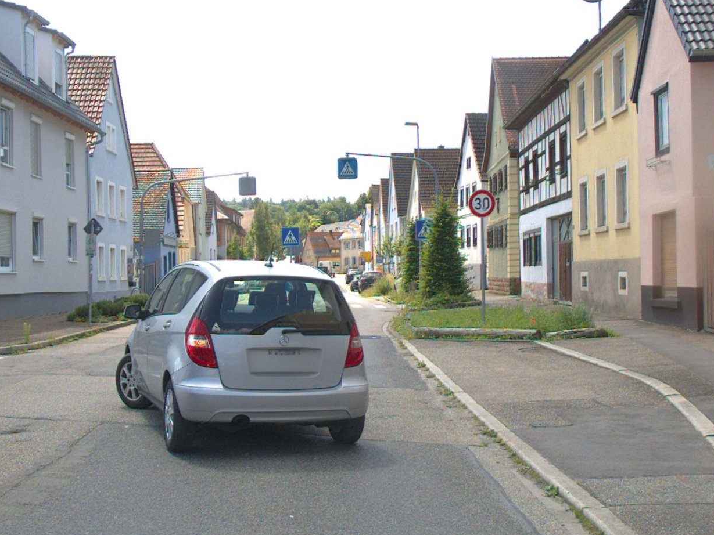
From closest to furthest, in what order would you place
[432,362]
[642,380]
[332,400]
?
[332,400]
[642,380]
[432,362]

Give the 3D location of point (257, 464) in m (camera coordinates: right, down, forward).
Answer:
(-0.79, 1.50, 7.46)

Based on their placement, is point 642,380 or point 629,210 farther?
point 629,210

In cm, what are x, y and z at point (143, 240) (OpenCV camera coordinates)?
(-995, -120, 4342)

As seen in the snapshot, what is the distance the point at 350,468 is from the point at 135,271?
36.3 metres

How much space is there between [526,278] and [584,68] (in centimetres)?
1255

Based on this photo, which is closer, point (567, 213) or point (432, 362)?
point (432, 362)

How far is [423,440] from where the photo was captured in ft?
28.5

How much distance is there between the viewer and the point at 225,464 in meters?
7.55

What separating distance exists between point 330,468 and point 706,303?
13.1 metres

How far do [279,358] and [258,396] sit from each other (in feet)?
1.19

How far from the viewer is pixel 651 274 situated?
21810mm

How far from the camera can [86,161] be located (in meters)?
34.9

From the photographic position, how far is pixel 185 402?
753 centimetres

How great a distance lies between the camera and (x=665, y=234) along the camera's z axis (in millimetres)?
21325

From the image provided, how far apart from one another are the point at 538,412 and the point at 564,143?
2322 centimetres

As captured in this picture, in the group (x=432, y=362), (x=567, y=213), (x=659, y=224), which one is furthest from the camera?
(x=567, y=213)

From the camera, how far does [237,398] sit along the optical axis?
754 cm

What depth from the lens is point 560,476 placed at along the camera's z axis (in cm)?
696

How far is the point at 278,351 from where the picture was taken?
7741mm

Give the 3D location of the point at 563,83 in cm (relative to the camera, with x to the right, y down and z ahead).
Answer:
(670, -572, 3086)

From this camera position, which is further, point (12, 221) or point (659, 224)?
point (12, 221)

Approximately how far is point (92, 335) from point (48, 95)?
11.6 meters
